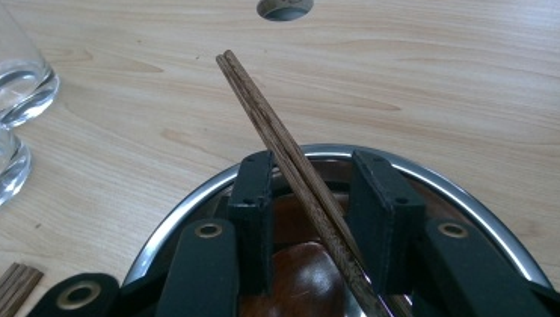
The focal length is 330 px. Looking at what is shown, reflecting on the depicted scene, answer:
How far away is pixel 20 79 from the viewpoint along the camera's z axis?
0.236 meters

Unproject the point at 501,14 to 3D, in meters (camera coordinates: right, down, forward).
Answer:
(0.169, -0.110, 0.244)

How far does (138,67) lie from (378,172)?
0.767 ft

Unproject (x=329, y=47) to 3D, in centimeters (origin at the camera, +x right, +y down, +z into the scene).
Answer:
(3.8, -8.4, 24.6)

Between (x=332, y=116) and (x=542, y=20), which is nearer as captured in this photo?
(x=332, y=116)

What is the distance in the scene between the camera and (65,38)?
0.297m

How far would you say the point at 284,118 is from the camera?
21.1cm

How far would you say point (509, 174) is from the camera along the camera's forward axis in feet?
0.559

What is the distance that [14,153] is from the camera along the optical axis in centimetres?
20.0

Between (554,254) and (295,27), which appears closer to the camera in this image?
(554,254)

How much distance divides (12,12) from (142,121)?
24.4 centimetres

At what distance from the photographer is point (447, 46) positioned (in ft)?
0.761

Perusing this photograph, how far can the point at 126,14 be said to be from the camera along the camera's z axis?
0.309m

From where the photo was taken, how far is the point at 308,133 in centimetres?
20.2

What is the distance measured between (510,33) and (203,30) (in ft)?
0.777

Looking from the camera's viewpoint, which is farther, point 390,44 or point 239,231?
point 390,44

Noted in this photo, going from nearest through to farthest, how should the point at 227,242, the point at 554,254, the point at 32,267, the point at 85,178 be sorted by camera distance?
the point at 227,242 → the point at 554,254 → the point at 32,267 → the point at 85,178

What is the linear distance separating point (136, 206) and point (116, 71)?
129 mm

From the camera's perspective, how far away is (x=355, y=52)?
23.9 centimetres

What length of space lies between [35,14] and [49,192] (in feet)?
0.770

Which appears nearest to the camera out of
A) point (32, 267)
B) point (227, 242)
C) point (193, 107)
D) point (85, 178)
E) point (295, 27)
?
point (227, 242)

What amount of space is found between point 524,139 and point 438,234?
0.157 meters

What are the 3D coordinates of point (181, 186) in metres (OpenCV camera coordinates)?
(-0.057, 0.016, 0.191)
